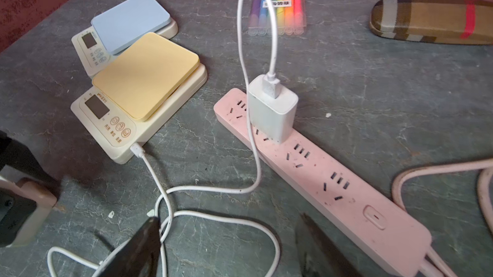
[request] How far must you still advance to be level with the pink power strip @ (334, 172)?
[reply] 9.7 cm.
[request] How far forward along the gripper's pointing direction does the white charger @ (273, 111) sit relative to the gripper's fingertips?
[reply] 10.5 cm.
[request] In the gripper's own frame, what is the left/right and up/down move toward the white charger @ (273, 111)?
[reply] Right by 4.1 cm, up by 0.3 cm.
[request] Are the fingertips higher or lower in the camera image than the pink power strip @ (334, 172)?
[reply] Lower.
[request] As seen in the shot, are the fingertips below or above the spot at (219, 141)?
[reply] Below.
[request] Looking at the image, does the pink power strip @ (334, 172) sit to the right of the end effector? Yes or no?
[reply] Yes.
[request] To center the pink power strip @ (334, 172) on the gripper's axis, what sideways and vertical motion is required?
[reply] Right by 10.6 cm, down by 5.6 cm.
